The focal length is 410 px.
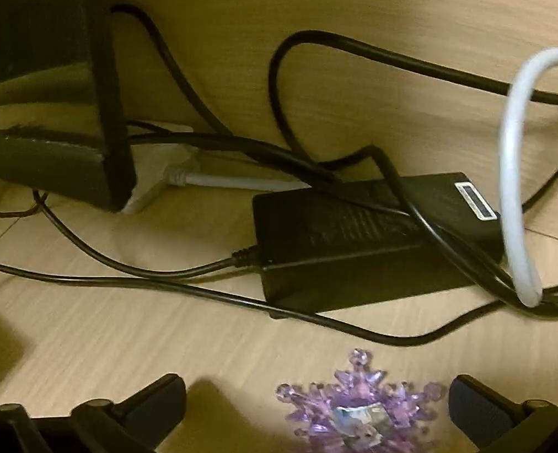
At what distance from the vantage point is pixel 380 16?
17.7 cm

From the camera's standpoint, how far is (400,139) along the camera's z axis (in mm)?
210

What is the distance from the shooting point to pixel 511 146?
109 mm

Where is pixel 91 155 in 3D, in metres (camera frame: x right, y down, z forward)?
(-0.048, -0.019, 0.096)

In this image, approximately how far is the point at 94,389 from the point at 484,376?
166mm

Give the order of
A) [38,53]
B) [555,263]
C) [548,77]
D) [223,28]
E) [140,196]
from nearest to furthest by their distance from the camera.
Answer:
1. [38,53]
2. [548,77]
3. [555,263]
4. [223,28]
5. [140,196]

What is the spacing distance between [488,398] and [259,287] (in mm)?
121

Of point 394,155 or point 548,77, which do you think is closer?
point 548,77

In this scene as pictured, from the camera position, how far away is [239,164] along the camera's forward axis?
26.3cm

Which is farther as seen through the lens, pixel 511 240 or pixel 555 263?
pixel 555 263

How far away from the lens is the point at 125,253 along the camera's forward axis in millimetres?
220

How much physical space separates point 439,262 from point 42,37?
167 mm

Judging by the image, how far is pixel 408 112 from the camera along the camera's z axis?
0.655ft

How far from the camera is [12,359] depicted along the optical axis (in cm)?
17.2

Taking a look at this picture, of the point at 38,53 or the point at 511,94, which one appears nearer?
the point at 38,53

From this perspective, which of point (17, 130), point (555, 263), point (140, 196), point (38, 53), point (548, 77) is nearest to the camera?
point (38, 53)

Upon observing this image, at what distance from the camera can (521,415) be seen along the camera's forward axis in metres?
0.075

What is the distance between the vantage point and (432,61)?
0.177 metres

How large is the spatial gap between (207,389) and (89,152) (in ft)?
0.339

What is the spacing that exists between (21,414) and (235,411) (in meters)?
0.091

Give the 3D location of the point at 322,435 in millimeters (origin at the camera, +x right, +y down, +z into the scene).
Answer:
(15, 75, 134)

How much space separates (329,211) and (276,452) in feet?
0.342

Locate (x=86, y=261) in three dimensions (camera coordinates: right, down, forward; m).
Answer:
(-0.112, 0.018, 0.219)
